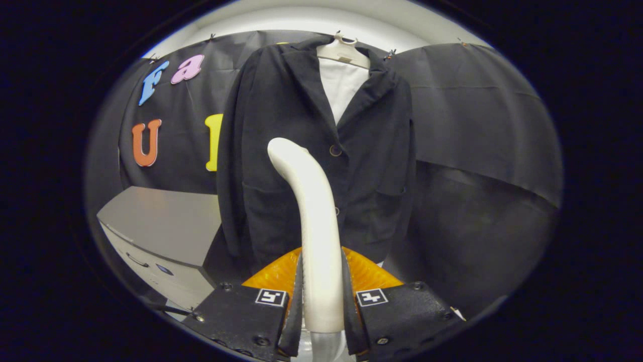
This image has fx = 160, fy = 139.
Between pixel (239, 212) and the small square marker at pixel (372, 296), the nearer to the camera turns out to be the small square marker at pixel (372, 296).
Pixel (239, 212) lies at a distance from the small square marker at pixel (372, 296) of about 289mm.
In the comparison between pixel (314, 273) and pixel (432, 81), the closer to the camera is pixel (314, 273).
